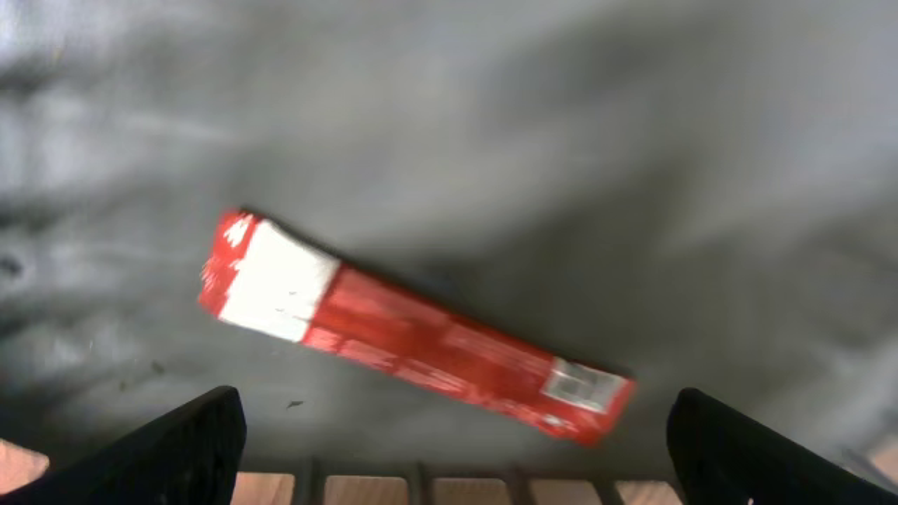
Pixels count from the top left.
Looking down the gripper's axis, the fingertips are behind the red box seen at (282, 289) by 5 centimetres.
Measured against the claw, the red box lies left.
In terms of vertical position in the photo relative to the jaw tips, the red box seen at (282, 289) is further up.
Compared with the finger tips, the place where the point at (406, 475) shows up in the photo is lower.
